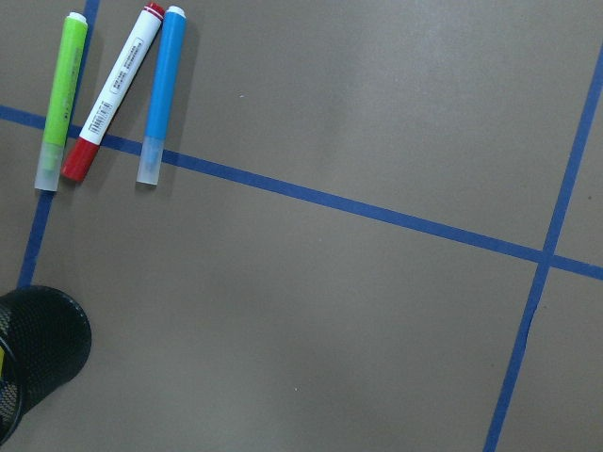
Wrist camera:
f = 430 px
Which is at a greater distance from the camera, the spot at 529,89 or the spot at 20,347? -> spot at 529,89
Estimate the real-world distance between the spot at 26,64 and the spot at 33,403. Use centimeters. Number only. -> 24.5
the camera and the spot at 41,293 less than 40 centimetres apart? True or false? -> True
which of the spot at 33,403 and the spot at 372,116 does the camera see from farther away -> spot at 372,116
Guess how far the spot at 26,64 is from the lens. Use centimeters. Number only. -> 33.0
Length of the straight line joining the spot at 529,89 and the spot at 20,347? Use centimeters. Number only. -> 39.9
What's the depth of the spot at 145,233 in this frame? Use centimeters. Number only. -> 33.7
Work out how far the spot at 41,293 is from the spot at 145,233. Use centimeters. Number only. -> 8.4
